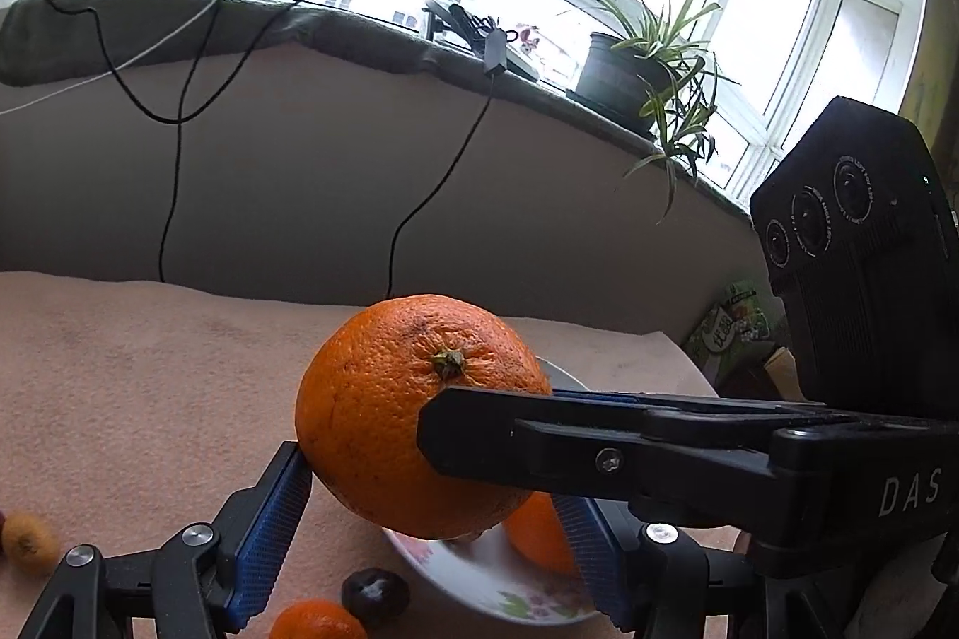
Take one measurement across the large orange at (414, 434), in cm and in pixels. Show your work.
Physical size ≈ 6.2 cm
Endpoints: (395, 531), (443, 295)
Size in pixels = √((443 − 395)² + (531 − 295)²) = 241 px
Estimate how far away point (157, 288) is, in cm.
25.0
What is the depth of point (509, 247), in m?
0.496
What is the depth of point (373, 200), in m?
0.403
